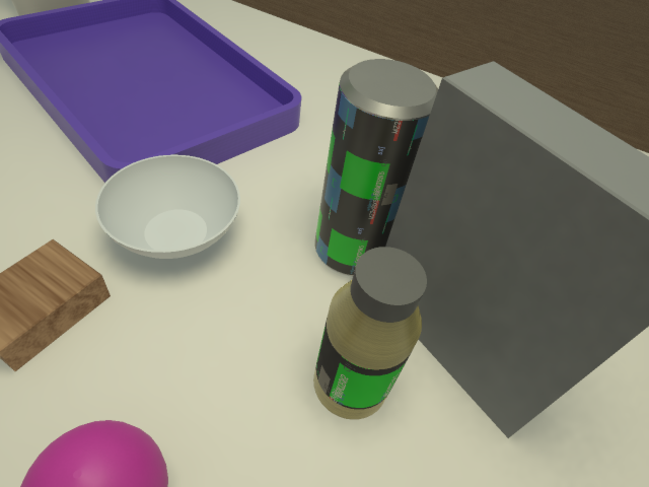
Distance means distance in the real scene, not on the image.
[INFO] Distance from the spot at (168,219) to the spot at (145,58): 22.2 centimetres
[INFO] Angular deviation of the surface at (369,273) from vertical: 90 degrees
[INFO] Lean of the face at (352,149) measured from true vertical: 0 degrees
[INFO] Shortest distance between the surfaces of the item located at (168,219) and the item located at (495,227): 9.6 centimetres
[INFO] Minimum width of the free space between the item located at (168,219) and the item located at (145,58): 0.7 centimetres
